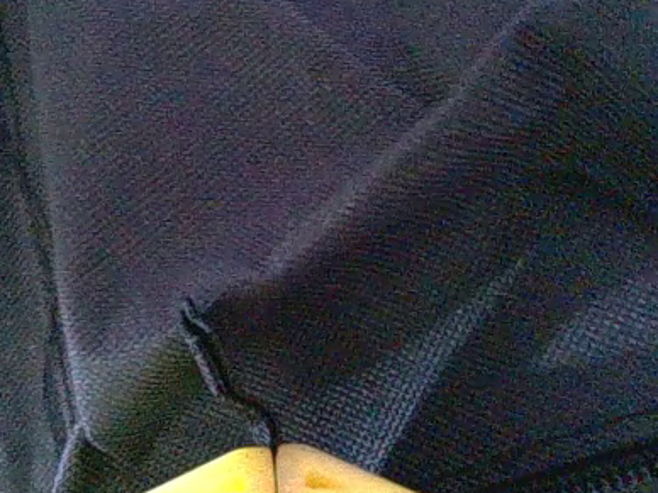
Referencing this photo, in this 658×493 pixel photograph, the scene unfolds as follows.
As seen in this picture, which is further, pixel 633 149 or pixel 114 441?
pixel 633 149

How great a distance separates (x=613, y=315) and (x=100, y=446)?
0.105 m

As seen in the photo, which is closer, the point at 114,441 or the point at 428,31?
the point at 114,441

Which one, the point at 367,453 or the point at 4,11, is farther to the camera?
the point at 4,11

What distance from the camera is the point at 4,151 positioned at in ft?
0.508

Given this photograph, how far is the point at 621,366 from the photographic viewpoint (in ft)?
0.448

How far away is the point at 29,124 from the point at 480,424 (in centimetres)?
12.3

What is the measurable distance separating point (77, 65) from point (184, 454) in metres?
0.090

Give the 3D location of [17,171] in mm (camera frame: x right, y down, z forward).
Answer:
(-76, -18, 154)

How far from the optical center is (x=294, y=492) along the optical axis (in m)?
0.078

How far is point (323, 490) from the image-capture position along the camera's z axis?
7.9 cm

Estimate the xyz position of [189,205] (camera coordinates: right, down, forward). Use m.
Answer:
(-0.030, -0.009, 0.141)

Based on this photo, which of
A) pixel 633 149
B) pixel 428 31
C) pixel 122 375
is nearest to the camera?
pixel 122 375

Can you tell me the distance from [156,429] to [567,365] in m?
0.082

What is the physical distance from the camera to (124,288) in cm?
13.3

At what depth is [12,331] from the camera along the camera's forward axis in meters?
0.145

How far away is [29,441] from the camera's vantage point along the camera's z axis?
5.49 inches

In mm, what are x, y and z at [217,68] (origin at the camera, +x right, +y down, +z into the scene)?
(-26, -41, 150)

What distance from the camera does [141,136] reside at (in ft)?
0.469

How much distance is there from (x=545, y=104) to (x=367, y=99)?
3.9 centimetres

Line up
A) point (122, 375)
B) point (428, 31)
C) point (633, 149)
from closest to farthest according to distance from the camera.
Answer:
point (122, 375) < point (633, 149) < point (428, 31)

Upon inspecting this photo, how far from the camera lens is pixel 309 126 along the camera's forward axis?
15.3 centimetres

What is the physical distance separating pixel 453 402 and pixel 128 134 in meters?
0.088
